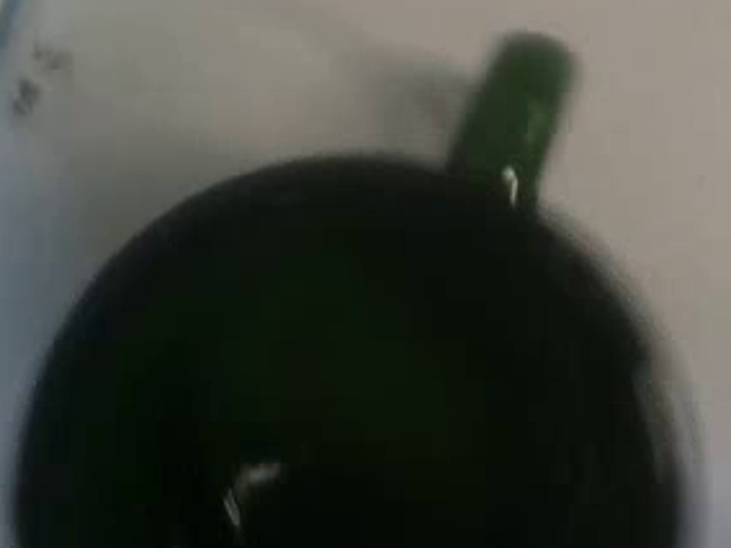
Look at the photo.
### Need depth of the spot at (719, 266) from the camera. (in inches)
approximately 10.8 inches

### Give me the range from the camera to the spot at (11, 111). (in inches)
approximately 11.5 inches

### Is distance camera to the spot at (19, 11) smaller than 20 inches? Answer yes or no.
yes

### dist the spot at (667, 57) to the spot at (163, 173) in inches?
approximately 3.7 inches

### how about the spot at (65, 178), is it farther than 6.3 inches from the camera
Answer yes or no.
yes

